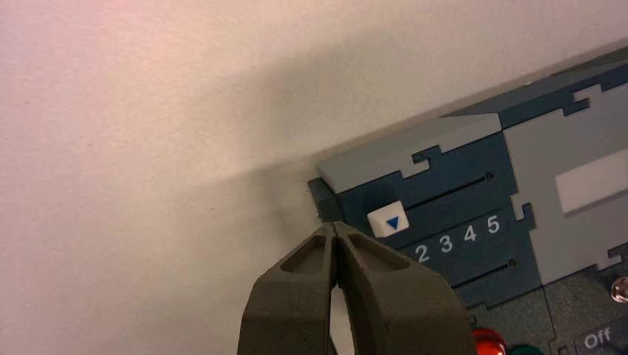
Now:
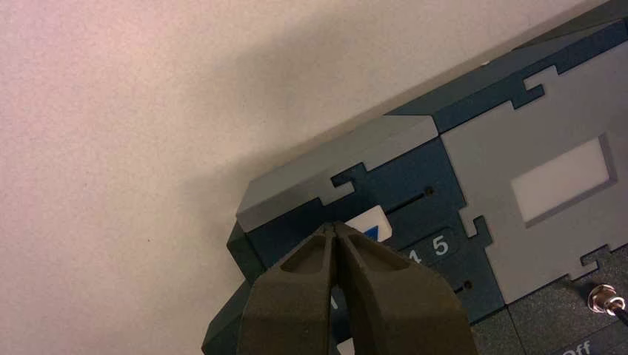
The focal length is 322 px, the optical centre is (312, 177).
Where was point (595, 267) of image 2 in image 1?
[619, 260]
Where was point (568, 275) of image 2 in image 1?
[596, 265]
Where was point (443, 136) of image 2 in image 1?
[505, 131]
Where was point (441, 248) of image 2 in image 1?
[493, 226]
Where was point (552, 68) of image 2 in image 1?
[597, 86]
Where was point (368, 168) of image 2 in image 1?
[442, 150]
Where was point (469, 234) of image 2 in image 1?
[518, 217]
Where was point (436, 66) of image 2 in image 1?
[483, 83]
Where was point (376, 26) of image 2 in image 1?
[436, 43]
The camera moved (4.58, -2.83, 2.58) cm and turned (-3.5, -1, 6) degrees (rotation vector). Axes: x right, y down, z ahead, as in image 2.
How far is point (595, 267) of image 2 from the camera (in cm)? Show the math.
In image 1: (619, 260)
Lens distortion: small
Without the rotation = (619, 260) rotated by (3.5, 1, -6) degrees = (633, 208)
Disparity in y = 208 - 267 = -59 px
Pixels from centre = 208 - 177 = 31 px
Depth = (focal length * move down - pixels from centre * move ahead) / disparity = (322 * (-2.83) - 31 * 2.58) / (-59) = (-911.26 - 79.98) / (-59) = -991.24 / (-59) = 16.8 cm
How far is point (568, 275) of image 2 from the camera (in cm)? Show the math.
In image 1: (596, 265)
Lens distortion: small
Without the rotation = (596, 265) rotated by (3.5, 1, -6) degrees = (609, 215)
Disparity in y = 215 - 275 = -60 px
Pixels from centre = 215 - 177 = 38 px
Depth = (focal length * move down - pixels from centre * move ahead) / disparity = (322 * (-2.83) - 38 * 2.58) / (-60) = (-911.26 - 98.04) / (-60) = -1009.3 / (-60) = 16.8 cm
